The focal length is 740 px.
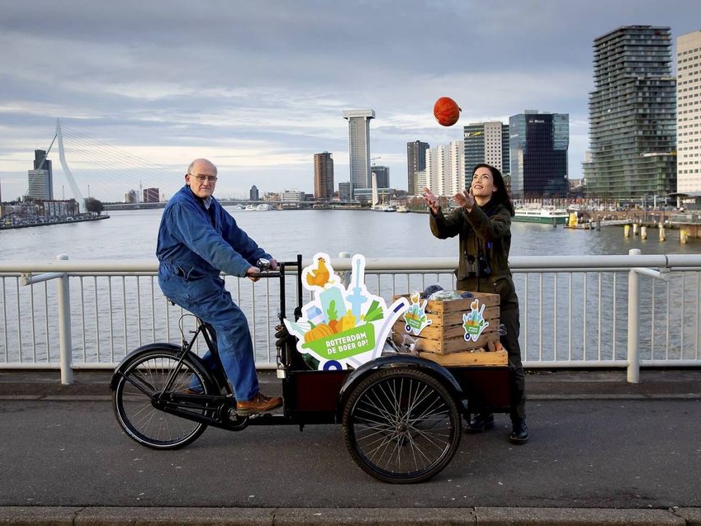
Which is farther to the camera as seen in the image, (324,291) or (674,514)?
(324,291)

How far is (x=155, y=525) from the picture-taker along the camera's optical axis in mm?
3583

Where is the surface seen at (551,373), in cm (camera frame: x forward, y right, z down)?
(656, 179, 98)

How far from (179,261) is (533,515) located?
8.07 feet

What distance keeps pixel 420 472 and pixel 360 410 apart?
471 mm

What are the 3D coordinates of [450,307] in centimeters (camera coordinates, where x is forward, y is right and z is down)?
(424, 57, 26)

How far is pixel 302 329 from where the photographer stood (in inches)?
167

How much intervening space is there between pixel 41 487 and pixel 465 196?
9.43ft

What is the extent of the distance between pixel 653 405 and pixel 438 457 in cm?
205

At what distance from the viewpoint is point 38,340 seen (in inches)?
670

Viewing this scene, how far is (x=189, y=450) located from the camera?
472 centimetres

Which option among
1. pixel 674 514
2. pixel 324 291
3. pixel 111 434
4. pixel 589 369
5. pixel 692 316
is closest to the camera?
pixel 674 514

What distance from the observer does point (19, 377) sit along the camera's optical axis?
6.76 m

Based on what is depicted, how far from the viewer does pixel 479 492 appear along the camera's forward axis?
390 cm

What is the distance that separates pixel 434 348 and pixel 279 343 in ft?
2.92

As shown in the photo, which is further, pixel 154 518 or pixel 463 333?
pixel 463 333

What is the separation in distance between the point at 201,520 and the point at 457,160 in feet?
100

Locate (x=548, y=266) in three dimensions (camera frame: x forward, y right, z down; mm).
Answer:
(6268, 1683, 28)

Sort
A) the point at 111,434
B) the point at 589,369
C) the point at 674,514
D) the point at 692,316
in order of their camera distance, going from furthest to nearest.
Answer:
the point at 692,316 > the point at 589,369 > the point at 111,434 > the point at 674,514

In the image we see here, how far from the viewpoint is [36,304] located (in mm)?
20695

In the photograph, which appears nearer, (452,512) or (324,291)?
(452,512)

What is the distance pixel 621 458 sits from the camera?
437 centimetres

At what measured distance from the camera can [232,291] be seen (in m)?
19.8
